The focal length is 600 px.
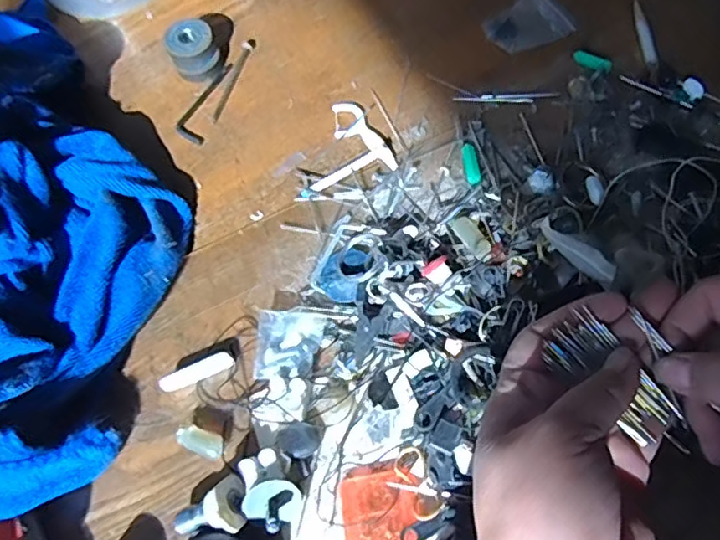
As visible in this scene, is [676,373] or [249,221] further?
[249,221]

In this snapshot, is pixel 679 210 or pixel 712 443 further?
pixel 679 210

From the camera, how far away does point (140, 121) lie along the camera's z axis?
15.42 inches

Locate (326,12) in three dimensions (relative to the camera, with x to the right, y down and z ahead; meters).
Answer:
(-0.019, -0.168, 0.409)

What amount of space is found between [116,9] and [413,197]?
24.2 cm

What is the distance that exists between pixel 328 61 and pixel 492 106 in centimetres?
10.9

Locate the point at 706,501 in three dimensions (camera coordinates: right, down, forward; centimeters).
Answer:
(15.7, 10.5, 24.3)

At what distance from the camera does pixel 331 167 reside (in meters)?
0.359

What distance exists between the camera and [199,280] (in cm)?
34.0

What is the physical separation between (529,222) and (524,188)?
2.7 centimetres

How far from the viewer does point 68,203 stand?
1.149 ft

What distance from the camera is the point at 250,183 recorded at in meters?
0.363

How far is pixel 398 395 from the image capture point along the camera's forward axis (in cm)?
28.8

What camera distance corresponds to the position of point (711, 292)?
21.7cm

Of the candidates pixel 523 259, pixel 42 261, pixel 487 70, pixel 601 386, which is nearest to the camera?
pixel 601 386

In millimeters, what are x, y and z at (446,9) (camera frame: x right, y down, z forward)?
(60, -172, 398)

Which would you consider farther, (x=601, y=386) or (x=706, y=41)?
(x=706, y=41)

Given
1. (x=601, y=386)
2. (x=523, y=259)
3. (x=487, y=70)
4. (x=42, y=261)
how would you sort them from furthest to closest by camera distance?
(x=487, y=70) > (x=42, y=261) > (x=523, y=259) > (x=601, y=386)

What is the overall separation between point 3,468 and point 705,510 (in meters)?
0.302

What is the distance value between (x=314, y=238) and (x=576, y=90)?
7.10 inches

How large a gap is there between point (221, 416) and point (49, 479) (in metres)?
0.073

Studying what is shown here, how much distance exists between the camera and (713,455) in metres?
0.214

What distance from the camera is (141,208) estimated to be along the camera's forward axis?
350 mm
